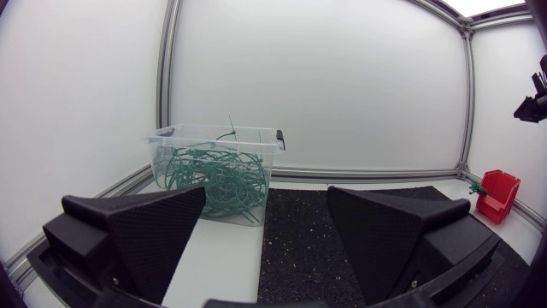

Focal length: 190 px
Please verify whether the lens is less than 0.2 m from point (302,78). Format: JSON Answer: {"estimate": false}
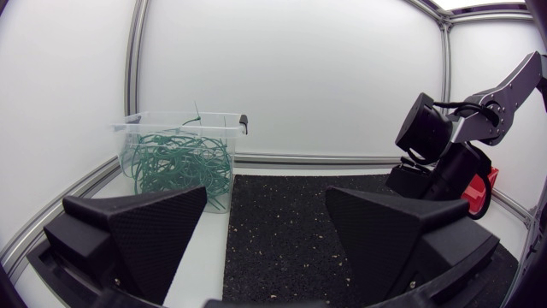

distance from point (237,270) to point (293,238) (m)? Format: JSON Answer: {"estimate_m": 0.110}
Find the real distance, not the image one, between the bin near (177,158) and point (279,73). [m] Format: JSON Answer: {"estimate_m": 0.412}
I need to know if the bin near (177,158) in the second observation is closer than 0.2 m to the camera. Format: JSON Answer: {"estimate": false}
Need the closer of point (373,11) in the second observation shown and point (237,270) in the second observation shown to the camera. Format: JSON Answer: {"estimate": "point (237,270) in the second observation shown"}
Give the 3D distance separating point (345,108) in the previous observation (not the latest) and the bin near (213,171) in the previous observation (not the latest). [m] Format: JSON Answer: {"estimate_m": 0.471}
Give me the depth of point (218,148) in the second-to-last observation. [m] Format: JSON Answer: {"estimate_m": 0.315}
